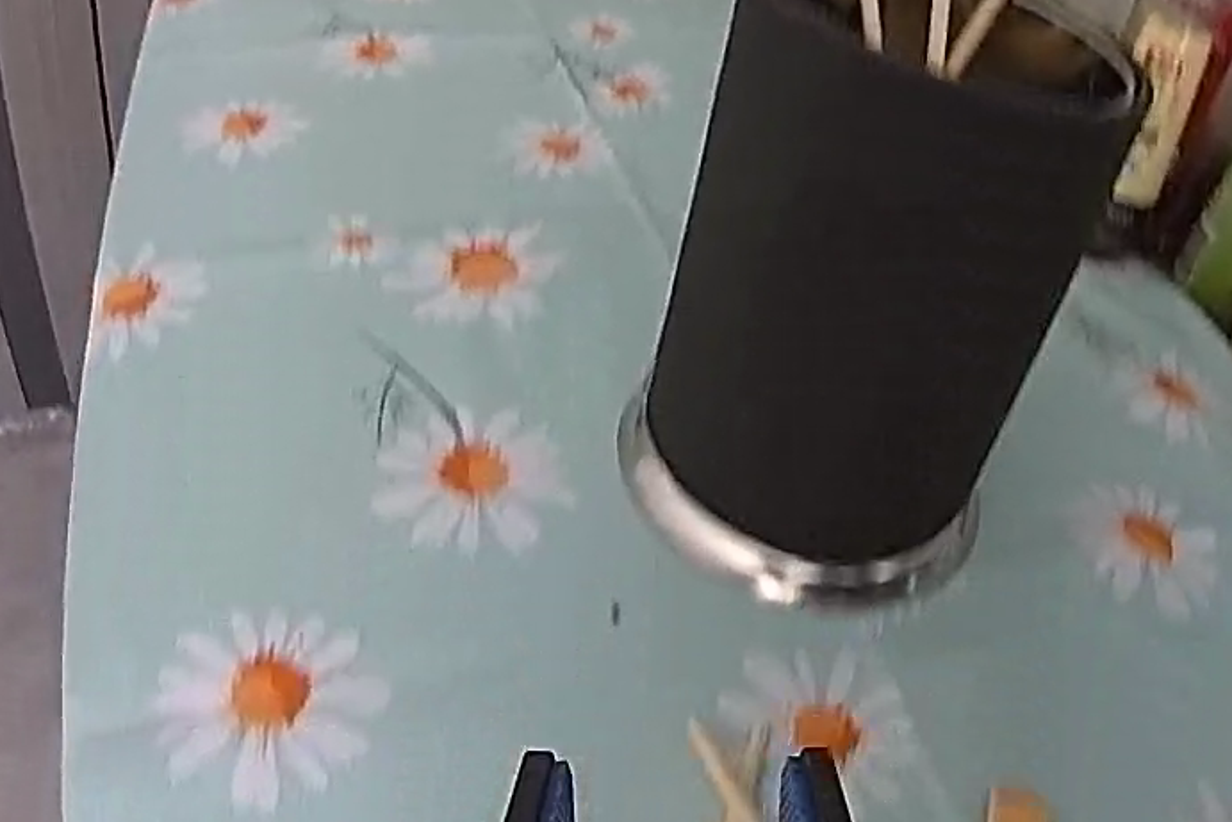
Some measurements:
Give your best guess for how wide the black holder at (879,255) is. Answer in a sentence.

I'd say 3.9 in.

Depth comparison between the black holder at (879,255) and the daisy-print cloth at (366,562): which is farther? Answer in a sentence.

The daisy-print cloth sits farther back.

